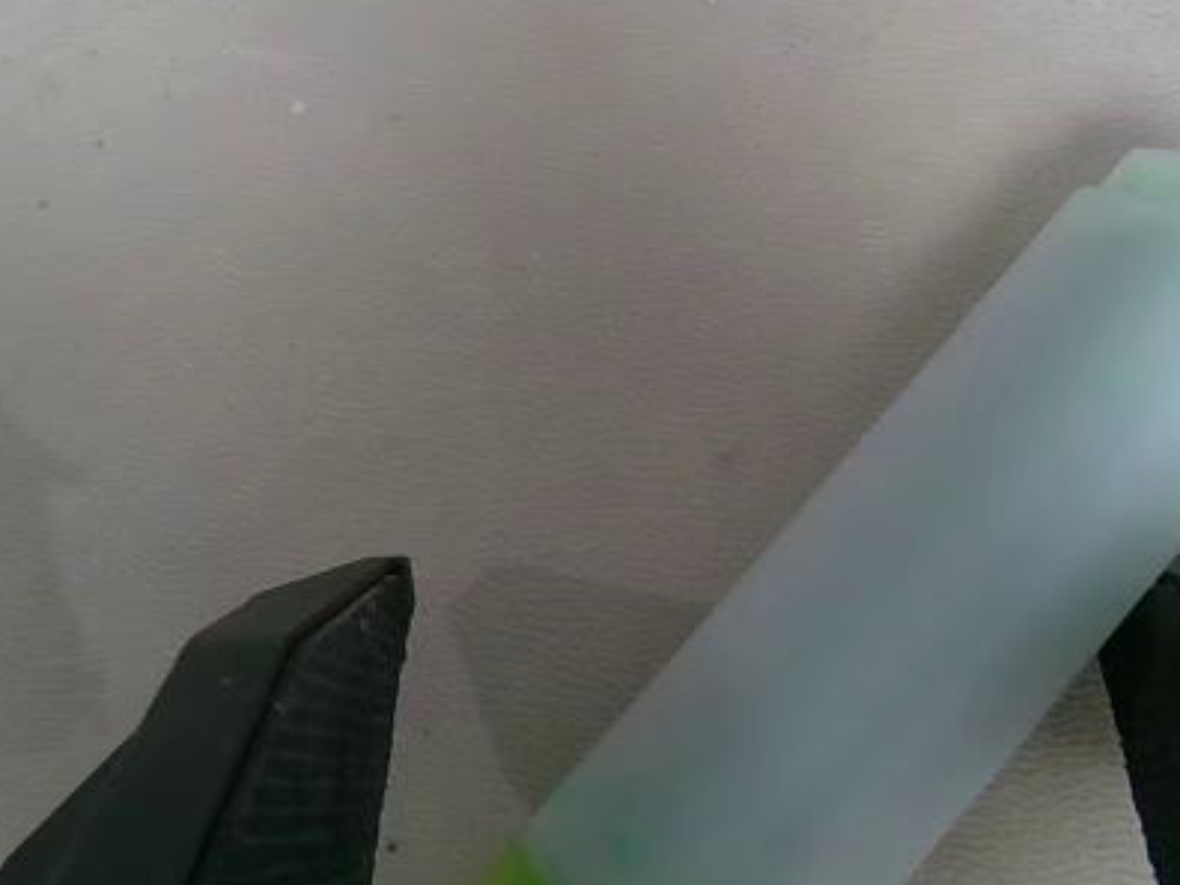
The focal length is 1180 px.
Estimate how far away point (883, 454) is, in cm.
9.5
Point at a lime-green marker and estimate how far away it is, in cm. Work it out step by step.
Location: (910, 663)
Edge pixels: (723, 600), (963, 809)
Span in pixels = √((963 − 723)² + (809 − 600)²) = 318 px
Real span ≈ 2.4 cm
Depth = focal length × real span ÷ span in pixels = 1180 × 2.4 ÷ 318 = 8.9 cm
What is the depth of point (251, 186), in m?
0.12
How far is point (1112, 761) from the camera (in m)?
0.10
